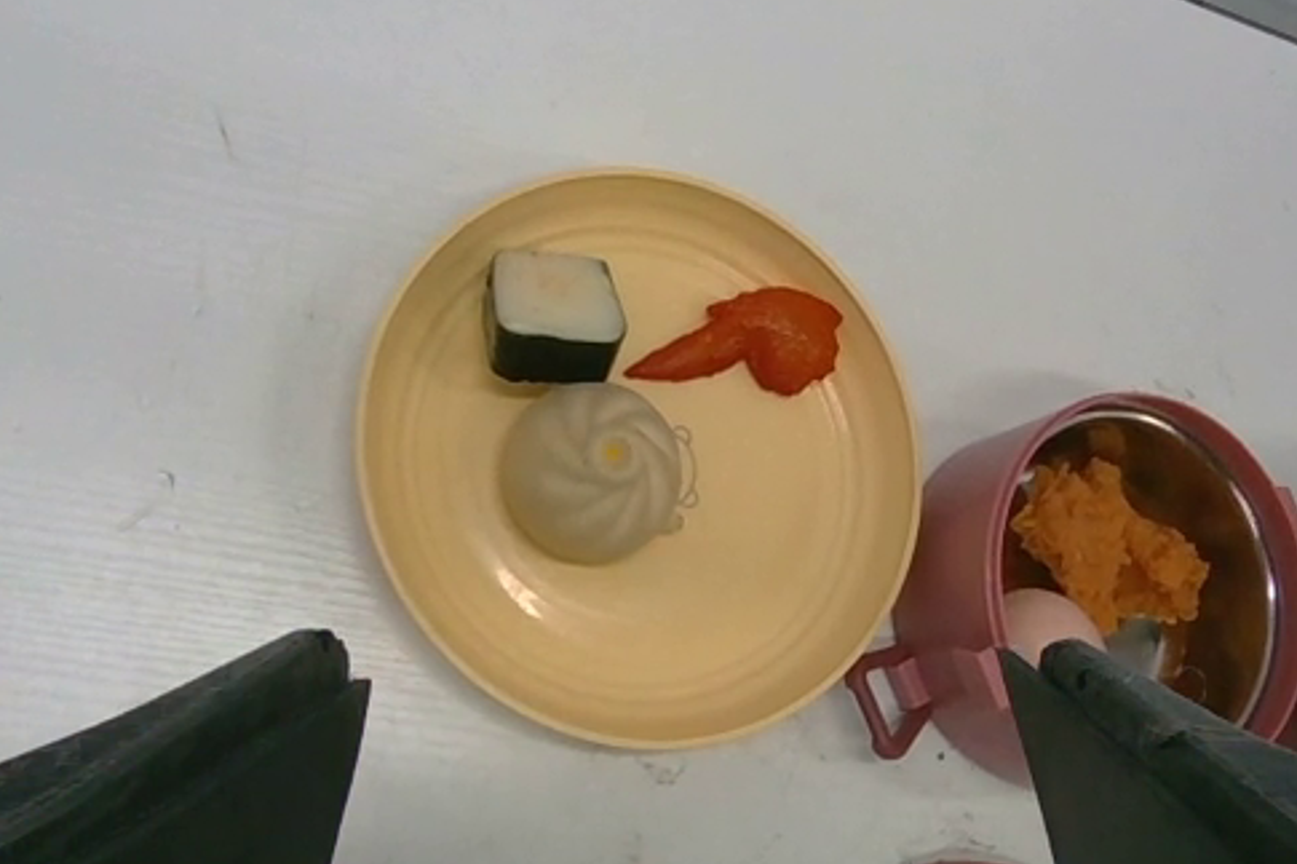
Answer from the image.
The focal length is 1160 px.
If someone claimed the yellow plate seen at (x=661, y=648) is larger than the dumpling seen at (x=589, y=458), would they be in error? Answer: No
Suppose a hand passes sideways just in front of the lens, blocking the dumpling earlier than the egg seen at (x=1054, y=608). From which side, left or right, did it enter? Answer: Left
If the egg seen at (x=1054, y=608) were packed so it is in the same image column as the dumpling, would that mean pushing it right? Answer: No
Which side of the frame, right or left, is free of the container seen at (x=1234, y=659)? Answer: Left
